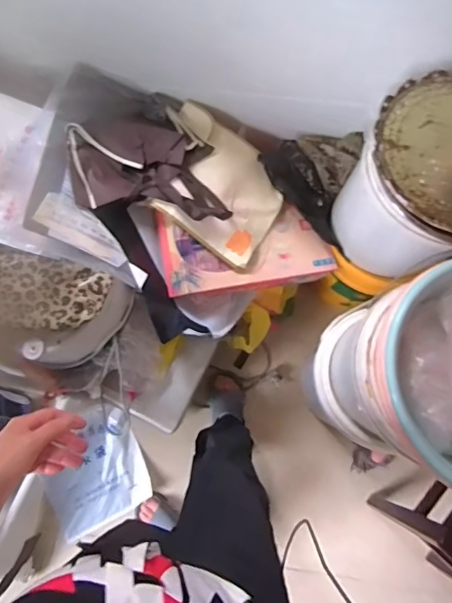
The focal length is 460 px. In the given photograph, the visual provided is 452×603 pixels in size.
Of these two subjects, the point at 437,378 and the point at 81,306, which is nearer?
the point at 437,378

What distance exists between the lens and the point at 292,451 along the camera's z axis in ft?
4.70

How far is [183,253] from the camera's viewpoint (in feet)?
3.26

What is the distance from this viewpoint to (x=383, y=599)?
1.32 m

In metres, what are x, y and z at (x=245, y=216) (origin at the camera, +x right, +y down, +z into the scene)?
(0.042, -0.199, 1.031)

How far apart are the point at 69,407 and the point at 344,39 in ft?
3.80

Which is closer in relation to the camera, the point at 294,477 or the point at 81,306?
the point at 81,306

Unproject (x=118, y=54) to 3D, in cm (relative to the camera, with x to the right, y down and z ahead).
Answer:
(-26.6, -61.2, 104.4)

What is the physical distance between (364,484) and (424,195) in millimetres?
912

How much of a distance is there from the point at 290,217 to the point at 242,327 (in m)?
0.29

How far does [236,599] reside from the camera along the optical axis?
20.55 inches

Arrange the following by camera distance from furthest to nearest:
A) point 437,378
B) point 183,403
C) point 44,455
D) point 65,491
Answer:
point 65,491 → point 183,403 → point 437,378 → point 44,455

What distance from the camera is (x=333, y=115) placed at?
3.675ft

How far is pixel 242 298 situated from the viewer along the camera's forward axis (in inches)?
44.44

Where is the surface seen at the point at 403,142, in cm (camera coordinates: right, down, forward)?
(30.7, -28.2, 79.5)

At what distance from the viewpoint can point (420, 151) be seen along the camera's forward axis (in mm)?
796

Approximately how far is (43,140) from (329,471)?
3.833 feet

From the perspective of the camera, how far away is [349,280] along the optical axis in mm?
1170

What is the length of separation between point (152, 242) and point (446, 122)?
0.64 m

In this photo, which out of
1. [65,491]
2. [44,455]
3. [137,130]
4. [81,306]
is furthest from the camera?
[65,491]

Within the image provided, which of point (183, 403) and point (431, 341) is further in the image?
point (183, 403)

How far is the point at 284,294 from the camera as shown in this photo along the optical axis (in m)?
1.24

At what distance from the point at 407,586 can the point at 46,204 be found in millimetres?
1283
